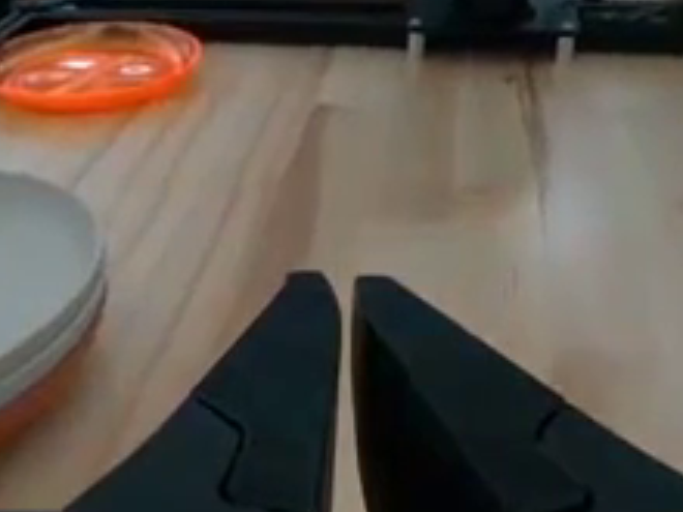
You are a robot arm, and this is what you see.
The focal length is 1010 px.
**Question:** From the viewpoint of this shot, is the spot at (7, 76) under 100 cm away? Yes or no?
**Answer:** yes

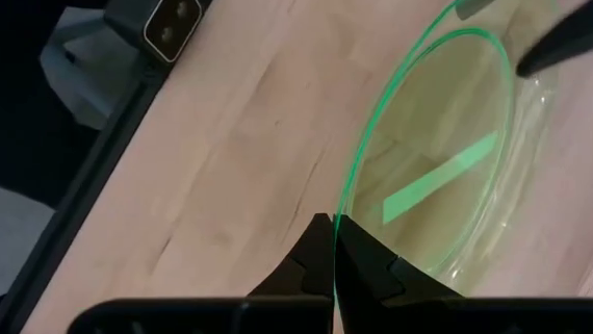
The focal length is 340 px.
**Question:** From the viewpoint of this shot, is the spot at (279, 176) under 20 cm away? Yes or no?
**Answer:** no

